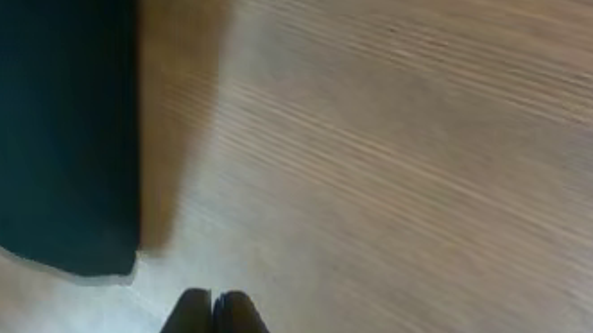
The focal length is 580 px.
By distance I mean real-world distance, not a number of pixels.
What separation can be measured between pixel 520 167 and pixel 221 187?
0.307ft

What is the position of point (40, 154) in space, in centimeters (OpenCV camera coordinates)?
(-9.4, -0.4, 20.4)

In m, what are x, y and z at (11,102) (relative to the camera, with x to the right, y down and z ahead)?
(-0.102, -0.022, 0.195)

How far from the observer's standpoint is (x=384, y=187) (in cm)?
16.9

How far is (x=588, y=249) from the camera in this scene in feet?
0.49

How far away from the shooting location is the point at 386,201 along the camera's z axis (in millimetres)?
171

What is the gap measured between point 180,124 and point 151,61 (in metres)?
0.02

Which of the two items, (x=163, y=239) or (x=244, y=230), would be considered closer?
(x=244, y=230)

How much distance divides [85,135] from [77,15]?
0.04 m

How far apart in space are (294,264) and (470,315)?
0.178ft

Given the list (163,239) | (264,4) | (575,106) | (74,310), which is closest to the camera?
(575,106)

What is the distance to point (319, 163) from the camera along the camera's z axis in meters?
0.18

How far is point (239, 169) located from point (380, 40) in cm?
6.6

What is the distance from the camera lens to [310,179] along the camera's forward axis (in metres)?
0.18

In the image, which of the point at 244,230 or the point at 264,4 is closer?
the point at 264,4

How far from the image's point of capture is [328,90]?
166mm

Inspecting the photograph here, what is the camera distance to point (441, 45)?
0.15 m

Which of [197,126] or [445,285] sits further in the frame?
[197,126]

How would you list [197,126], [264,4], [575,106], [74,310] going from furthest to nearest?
[74,310], [197,126], [264,4], [575,106]

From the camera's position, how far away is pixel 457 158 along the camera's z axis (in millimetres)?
157

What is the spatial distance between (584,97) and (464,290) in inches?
2.43

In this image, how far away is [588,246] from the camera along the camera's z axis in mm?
150

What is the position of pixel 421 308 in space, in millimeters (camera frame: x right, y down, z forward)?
(35, 40, 179)
